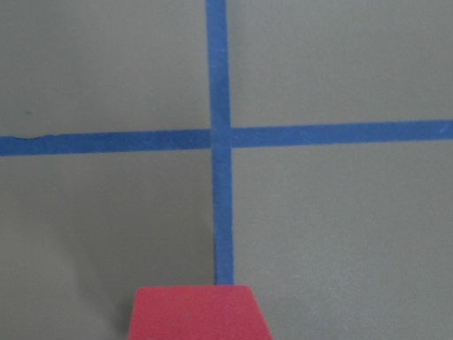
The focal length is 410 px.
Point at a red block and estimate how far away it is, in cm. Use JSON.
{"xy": [215, 321], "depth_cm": 14.9}
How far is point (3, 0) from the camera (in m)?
0.21
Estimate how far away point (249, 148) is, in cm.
21.3
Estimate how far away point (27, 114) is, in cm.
21.2
